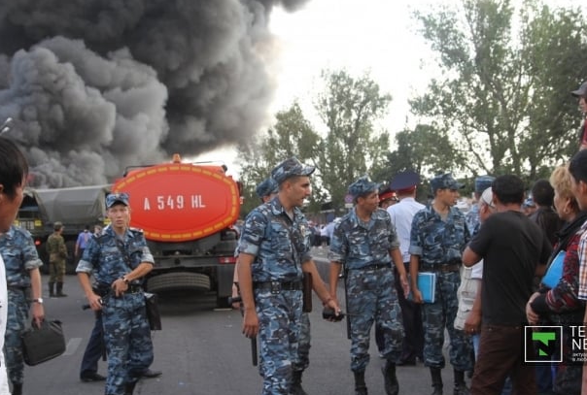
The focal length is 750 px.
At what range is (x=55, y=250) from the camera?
15.5 meters

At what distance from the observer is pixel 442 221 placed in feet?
20.0

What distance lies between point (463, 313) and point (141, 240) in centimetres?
255

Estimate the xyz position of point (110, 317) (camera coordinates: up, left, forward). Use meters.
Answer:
(-0.88, 1.33, 5.45)

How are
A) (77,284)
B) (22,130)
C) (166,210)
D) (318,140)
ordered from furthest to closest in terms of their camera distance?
1. (318,140)
2. (22,130)
3. (77,284)
4. (166,210)

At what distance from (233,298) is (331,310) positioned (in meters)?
0.81

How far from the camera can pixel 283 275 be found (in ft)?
15.8

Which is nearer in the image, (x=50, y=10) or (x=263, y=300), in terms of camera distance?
(x=263, y=300)

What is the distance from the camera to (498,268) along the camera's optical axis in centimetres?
415

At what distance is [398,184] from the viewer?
7.52 m

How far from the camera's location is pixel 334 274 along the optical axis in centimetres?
601

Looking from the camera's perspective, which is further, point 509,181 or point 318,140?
point 318,140

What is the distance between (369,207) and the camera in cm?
598

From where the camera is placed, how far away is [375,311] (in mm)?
5806

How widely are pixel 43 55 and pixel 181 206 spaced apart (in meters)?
26.9

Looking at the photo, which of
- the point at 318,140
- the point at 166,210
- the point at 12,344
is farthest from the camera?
the point at 318,140

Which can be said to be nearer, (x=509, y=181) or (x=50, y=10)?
(x=509, y=181)

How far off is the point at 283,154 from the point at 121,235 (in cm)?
3648

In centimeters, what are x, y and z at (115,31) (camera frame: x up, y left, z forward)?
(893, 958, 4002)

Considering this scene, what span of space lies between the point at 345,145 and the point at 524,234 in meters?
38.4

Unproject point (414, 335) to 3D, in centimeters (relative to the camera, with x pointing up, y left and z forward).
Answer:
(-134, -117, 733)

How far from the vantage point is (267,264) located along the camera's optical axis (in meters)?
4.81

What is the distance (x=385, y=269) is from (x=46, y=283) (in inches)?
644
